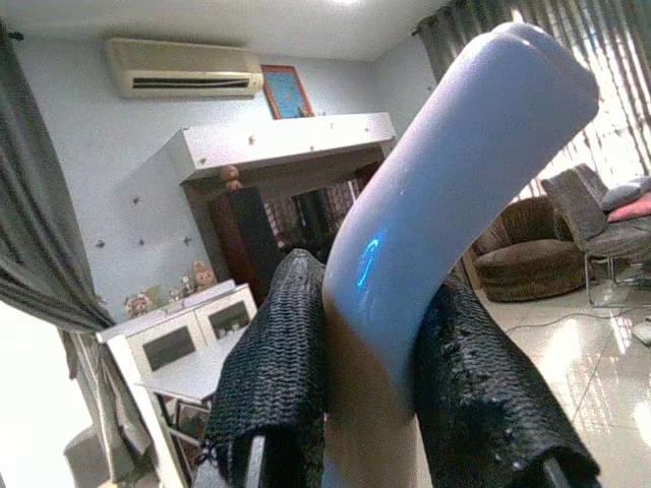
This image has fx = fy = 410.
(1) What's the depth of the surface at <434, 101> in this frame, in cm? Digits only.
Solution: 7.5
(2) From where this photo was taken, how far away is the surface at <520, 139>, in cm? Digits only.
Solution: 6.7
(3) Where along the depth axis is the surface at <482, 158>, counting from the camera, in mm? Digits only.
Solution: 68
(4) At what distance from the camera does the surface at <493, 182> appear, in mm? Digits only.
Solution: 70
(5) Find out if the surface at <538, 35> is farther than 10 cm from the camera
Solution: no
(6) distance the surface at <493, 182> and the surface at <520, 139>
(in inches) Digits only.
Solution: 0.3
